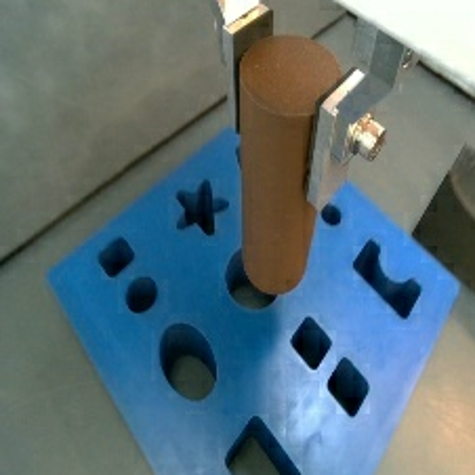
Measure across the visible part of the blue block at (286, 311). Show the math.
Real size ≈ 23.1 cm
Opposite edges: (136, 433), (394, 225)
Apparent size = sqrt((394 - 136)^2 + (433 - 225)^2) = 331 px
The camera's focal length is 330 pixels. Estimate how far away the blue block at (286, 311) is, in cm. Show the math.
Depth = focal length * real size / apparent size = 330 * 23.1 / 331 = 23.0 cm
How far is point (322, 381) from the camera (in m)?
0.220
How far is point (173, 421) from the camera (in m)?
0.201
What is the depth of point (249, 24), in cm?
13.3
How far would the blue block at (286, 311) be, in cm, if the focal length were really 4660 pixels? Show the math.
Depth = focal length * real size / apparent size = 4660 * 23.1 / 331 = 325.2 cm
